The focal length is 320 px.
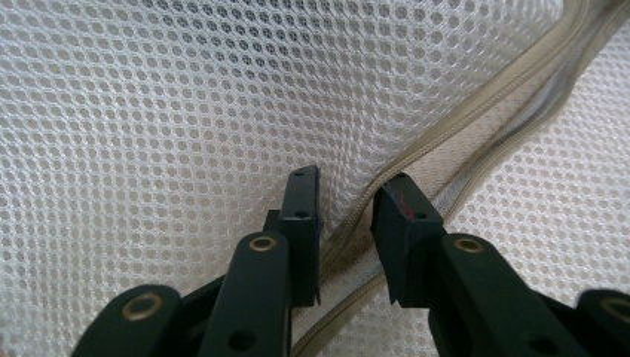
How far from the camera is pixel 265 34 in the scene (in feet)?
0.327

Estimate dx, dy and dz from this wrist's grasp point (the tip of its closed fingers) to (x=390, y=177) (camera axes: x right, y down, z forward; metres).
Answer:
(0.012, -0.008, -0.020)

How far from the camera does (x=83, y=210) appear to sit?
0.319 ft

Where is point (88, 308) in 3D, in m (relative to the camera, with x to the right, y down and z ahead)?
(-0.066, 0.038, 0.092)

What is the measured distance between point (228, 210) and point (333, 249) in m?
0.034

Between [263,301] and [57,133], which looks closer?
[263,301]

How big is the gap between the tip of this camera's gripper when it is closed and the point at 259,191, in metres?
0.030

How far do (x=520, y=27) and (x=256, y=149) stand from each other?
0.079 meters

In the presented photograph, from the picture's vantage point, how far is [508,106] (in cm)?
10.5

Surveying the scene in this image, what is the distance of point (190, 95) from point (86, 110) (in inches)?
1.30

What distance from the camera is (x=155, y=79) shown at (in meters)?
0.103

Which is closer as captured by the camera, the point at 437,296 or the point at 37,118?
the point at 437,296

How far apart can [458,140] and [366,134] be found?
0.034 m

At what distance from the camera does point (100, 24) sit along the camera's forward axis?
9.9 cm

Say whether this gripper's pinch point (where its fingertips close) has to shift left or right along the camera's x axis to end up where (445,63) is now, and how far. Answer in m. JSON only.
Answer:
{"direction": "right", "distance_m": 0.022}

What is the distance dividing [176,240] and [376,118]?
6.8 centimetres

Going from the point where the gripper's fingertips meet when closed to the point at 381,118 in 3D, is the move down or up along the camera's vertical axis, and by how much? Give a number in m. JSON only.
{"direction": "up", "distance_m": 0.023}

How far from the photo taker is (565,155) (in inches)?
4.01

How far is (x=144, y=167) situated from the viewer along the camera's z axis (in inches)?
3.88

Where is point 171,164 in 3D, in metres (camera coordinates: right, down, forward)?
(-0.044, -0.004, 0.099)

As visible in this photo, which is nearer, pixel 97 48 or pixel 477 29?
pixel 477 29

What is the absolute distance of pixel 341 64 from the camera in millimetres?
91

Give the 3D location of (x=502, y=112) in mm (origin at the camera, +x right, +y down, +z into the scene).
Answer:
(61, -22, 104)

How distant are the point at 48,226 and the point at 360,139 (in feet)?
0.316

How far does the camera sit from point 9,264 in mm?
94
